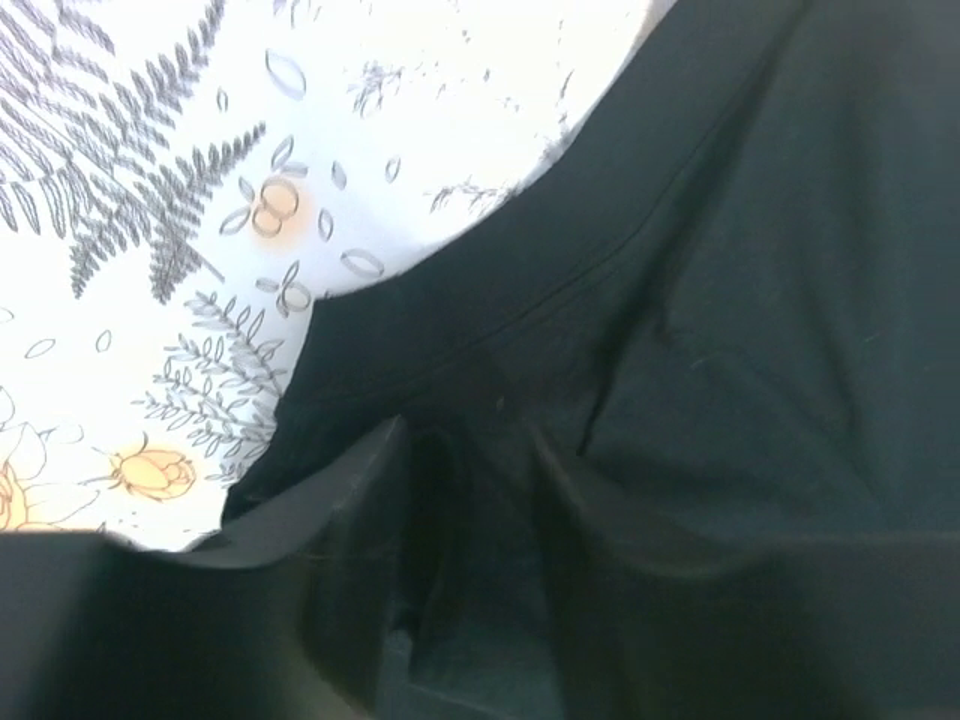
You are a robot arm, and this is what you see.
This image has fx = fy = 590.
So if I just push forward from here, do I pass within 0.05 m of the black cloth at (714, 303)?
no
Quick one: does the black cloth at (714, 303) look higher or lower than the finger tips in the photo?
In the photo, the black cloth at (714, 303) appears higher than the finger tips.
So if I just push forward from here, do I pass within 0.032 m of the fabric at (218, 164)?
no
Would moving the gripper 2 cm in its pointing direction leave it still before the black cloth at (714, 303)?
yes
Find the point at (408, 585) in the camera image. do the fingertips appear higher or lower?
In the camera image, the fingertips appear higher than the point at (408, 585).
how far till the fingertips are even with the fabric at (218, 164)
Close to 0.039 m.
